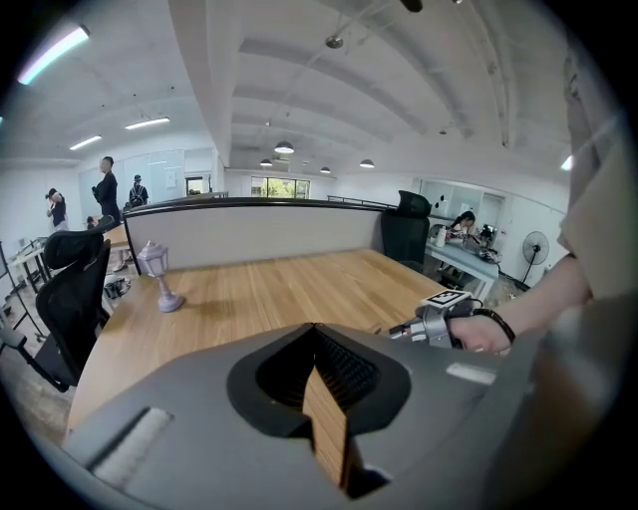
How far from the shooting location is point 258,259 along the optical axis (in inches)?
26.46

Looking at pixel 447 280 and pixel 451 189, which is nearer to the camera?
pixel 447 280

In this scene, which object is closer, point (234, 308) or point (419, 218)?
point (234, 308)

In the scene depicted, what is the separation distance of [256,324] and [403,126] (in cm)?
631.7

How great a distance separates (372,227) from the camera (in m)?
0.96

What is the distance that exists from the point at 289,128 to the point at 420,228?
5632 millimetres

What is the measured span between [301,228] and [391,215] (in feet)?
2.09

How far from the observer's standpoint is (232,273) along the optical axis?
0.54 meters

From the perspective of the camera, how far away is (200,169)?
3.83 meters

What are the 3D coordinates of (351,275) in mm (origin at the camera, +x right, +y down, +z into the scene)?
(149, 92, 617)

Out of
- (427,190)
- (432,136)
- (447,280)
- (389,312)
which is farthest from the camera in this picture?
(427,190)

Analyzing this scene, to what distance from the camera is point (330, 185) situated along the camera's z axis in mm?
6747

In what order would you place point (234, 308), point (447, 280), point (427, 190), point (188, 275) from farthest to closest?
point (427, 190) → point (447, 280) → point (188, 275) → point (234, 308)

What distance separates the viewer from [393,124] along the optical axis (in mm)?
3727

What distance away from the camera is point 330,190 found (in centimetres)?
683.0

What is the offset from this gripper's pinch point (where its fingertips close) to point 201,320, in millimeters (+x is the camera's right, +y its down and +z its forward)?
(-300, 118, 206)

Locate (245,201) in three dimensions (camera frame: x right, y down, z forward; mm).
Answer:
(-294, -219, 584)

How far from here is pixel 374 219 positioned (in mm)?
944

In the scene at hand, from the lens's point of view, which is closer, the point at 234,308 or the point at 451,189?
the point at 234,308

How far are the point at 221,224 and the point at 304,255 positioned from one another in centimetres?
41.2

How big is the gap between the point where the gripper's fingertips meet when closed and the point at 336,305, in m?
0.35

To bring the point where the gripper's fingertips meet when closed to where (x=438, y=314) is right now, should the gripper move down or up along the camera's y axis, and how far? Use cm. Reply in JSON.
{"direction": "down", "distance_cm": 3.9}

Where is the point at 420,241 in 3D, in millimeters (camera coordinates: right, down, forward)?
(824, -95, 1051)

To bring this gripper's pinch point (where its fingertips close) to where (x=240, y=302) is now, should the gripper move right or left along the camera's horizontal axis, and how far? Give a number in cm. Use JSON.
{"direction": "left", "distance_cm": 22.6}

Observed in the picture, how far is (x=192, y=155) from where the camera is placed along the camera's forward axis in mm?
3528

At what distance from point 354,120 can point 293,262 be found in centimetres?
566.4

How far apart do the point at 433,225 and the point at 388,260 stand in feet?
4.06
